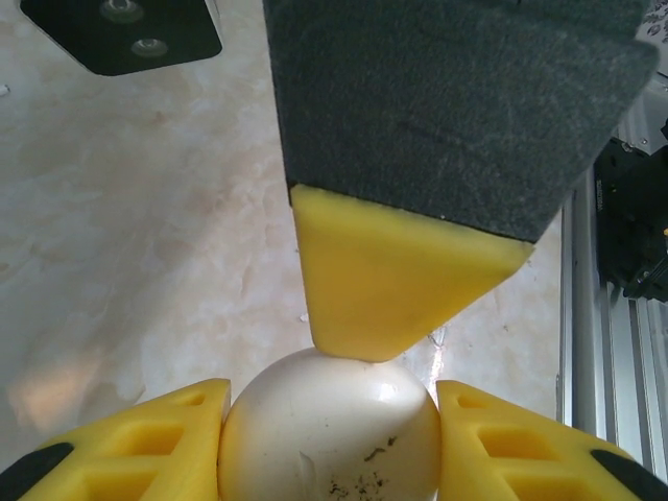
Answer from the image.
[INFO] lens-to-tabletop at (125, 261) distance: 0.259 metres
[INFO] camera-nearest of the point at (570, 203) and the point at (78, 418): the point at (78, 418)
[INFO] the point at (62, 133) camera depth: 0.289 metres
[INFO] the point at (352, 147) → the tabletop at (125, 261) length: 0.247 metres
